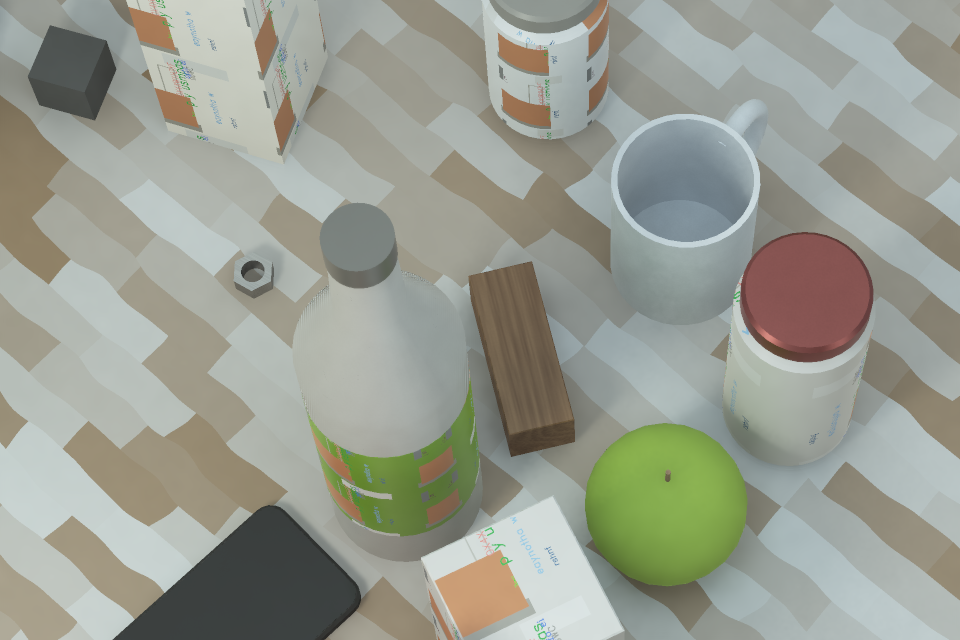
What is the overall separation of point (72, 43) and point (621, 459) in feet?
1.24

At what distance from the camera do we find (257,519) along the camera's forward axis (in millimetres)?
1334

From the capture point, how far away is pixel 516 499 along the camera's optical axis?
4.402 ft

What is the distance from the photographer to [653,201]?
1.39m

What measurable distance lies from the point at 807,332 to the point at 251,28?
304 millimetres

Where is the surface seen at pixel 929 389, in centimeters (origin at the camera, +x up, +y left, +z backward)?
(-3.5, -22.6, -135.6)

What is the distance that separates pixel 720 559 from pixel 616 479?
0.06 meters

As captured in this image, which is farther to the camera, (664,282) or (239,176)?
(239,176)

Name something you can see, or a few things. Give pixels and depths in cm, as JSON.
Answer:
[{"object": "block", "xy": [522, 359], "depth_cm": 133.7}, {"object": "jar", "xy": [797, 348], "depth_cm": 120.7}]

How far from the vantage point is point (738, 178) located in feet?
4.39

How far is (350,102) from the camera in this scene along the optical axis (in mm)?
1433

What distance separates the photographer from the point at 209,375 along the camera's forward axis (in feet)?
4.51

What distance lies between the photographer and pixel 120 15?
1459 mm

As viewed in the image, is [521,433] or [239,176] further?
[239,176]

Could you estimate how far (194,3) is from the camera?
1.28m

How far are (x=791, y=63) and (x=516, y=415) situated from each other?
0.26m

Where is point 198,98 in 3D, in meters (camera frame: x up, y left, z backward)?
(0.113, 0.144, -1.379)
